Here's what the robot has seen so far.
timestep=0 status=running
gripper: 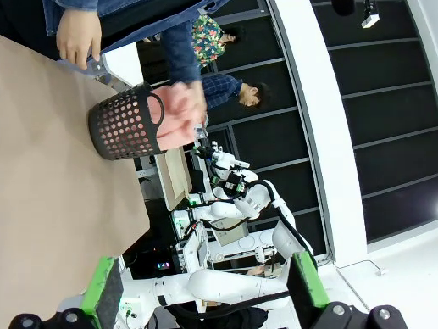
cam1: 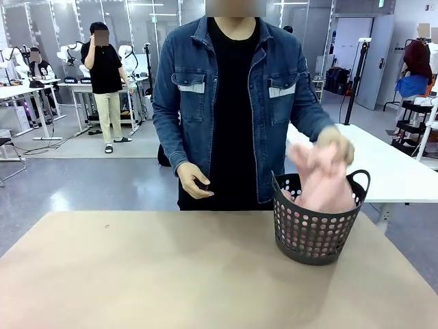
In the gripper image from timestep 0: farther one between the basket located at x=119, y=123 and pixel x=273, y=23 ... Pixel x=273, y=23
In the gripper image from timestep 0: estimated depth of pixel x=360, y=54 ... 445 cm
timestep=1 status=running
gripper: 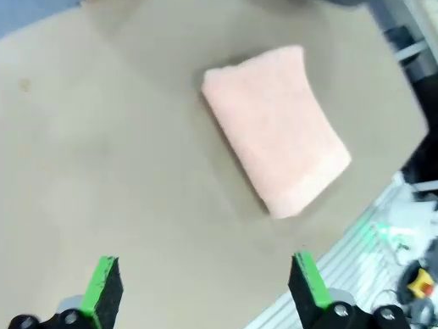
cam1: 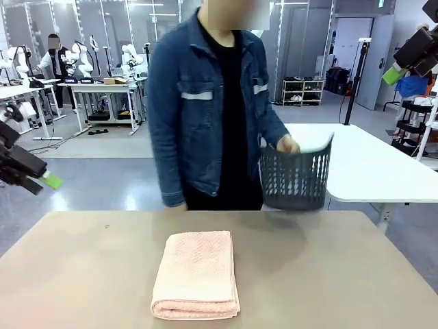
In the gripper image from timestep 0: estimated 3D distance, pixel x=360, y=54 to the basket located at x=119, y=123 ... 476 cm
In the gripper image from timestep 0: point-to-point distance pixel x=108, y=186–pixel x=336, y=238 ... 457 cm
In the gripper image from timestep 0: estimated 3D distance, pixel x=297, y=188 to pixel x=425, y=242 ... 243 cm
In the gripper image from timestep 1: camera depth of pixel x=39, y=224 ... 35 cm
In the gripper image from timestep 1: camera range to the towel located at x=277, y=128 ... 48 cm
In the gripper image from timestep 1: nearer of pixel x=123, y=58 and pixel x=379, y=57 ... Pixel x=123, y=58
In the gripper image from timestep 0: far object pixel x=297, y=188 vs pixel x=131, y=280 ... Pixel x=297, y=188
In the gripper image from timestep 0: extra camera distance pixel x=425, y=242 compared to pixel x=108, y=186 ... 325 cm
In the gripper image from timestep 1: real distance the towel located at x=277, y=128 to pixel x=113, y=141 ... 25 cm
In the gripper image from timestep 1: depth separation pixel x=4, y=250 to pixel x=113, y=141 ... 9 cm
